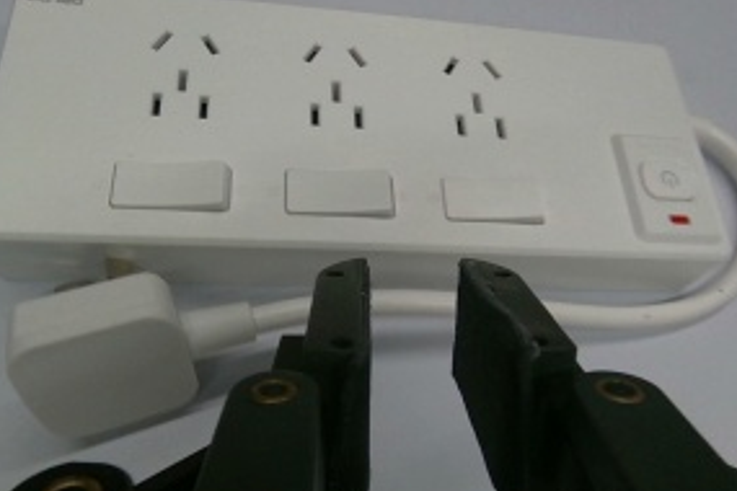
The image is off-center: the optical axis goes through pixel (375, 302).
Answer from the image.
**Question:** Determine the vector, in inches, from the camera's origin to the switch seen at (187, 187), with components along x forward, y left, z up.
**Answer:** (5.7, 1.9, 1.2)

**Question:** Assuming the axes x forward, y left, z up, what is the location of the power strip in inches relative to the camera?
**Answer:** (6.1, 1.5, 1.8)

